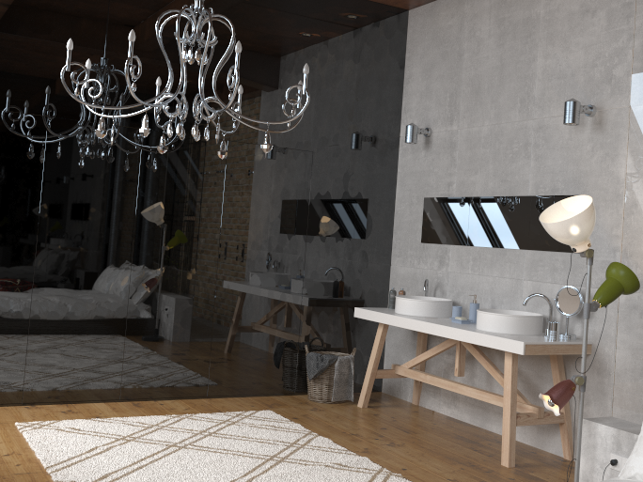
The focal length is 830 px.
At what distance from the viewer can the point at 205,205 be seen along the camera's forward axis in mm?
6481

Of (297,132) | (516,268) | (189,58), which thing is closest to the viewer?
(189,58)

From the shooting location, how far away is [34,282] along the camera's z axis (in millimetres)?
5936

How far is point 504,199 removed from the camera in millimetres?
5956

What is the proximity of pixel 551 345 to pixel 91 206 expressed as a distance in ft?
11.0

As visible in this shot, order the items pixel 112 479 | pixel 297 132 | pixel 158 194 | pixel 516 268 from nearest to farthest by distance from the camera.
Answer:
pixel 112 479
pixel 516 268
pixel 158 194
pixel 297 132

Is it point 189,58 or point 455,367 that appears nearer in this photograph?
point 189,58

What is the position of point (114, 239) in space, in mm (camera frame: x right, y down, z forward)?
(-1495, -17, 6174)

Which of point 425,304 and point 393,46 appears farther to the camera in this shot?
point 393,46

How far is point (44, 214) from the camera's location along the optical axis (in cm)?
595

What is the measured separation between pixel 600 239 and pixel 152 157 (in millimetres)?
3267

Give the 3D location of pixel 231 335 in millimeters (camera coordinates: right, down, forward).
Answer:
(-695, 739, 6618)

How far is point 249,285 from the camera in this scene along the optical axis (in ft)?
21.9

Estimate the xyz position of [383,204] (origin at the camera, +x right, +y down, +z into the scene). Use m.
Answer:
(0.54, -0.32, 7.22)

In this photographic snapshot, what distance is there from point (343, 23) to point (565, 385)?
4.14 meters

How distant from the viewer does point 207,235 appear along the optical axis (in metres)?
6.50

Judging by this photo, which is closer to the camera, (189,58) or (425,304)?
(189,58)

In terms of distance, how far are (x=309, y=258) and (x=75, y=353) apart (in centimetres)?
194

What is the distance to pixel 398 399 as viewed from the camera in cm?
696

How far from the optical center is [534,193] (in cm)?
569

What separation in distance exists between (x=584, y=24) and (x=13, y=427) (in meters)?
4.43

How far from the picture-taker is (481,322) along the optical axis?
5.39 m

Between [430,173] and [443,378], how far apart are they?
1.72 metres
